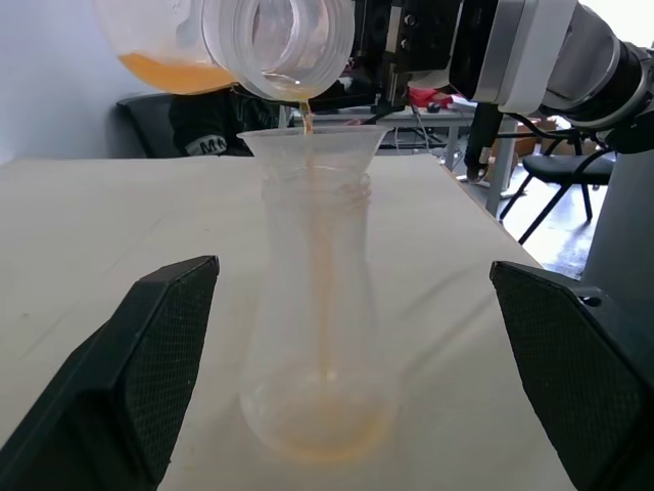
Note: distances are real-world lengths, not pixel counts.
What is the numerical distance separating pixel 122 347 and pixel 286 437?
0.161m

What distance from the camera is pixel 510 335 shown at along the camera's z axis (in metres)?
0.095

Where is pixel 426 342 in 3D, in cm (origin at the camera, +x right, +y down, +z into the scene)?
(6.8, 6.4, 27.1)

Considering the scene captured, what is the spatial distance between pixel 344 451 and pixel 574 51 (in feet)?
0.827

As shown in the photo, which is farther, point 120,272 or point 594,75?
point 120,272

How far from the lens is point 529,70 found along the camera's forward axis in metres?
0.171

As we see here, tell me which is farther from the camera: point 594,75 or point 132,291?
point 594,75

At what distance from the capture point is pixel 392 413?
216mm

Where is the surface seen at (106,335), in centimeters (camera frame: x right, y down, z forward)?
(-3.4, 1.4, 6.3)

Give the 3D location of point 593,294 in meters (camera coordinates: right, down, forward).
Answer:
(0.050, 0.009, 0.074)

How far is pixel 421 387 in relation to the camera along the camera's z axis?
0.233m

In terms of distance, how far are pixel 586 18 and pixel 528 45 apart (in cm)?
9.1

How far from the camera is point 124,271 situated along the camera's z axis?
36.4 cm

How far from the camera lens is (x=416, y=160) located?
0.682m

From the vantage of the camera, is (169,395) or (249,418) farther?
(249,418)

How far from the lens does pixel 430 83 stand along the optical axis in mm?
182

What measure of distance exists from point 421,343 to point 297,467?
0.120 meters

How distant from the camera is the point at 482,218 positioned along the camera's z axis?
0.465m

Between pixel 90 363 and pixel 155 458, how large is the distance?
0.067 ft

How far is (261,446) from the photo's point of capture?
7.70 inches

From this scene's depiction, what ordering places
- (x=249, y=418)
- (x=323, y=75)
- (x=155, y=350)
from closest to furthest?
(x=155, y=350), (x=323, y=75), (x=249, y=418)

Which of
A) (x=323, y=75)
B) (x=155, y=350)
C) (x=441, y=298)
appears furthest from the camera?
(x=441, y=298)

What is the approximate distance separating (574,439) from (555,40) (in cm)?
16.1
